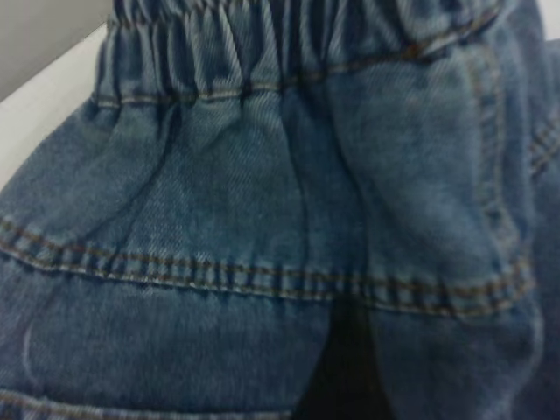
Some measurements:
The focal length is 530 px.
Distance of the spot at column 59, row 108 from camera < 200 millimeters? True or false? false
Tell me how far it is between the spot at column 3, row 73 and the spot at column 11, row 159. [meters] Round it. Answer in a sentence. The distance separating the spot at column 3, row 73 and the spot at column 11, row 159 is roughly 0.10 meters.
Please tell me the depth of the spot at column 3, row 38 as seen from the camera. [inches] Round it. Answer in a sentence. The spot at column 3, row 38 lies at roughly 12 inches from the camera.
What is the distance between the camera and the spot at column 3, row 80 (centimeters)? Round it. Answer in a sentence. The range from the camera to the spot at column 3, row 80 is 31 centimeters.
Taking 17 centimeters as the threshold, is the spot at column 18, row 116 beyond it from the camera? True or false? true
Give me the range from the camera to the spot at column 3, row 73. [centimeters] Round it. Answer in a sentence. From the viewpoint of this photo, the spot at column 3, row 73 is 31 centimeters away.
